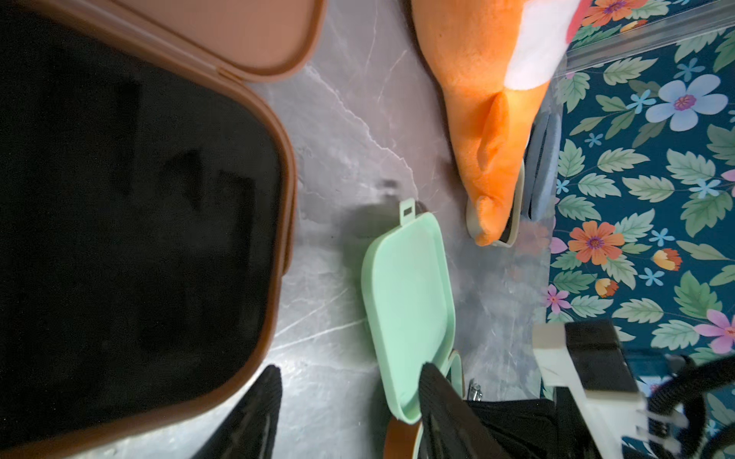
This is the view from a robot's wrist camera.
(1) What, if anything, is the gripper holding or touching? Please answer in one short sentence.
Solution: The gripper appears to have the pale green object positioned at its fingers, although it is not clear whether it is gripping it.
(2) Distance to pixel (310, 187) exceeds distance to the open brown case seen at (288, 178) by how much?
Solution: 0.026 metres.
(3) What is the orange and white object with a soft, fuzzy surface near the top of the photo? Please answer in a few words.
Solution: A plush toy
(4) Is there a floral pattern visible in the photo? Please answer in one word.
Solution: Yes
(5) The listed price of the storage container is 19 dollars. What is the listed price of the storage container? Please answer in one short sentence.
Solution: The listed price of the storage container is 19 dollars.
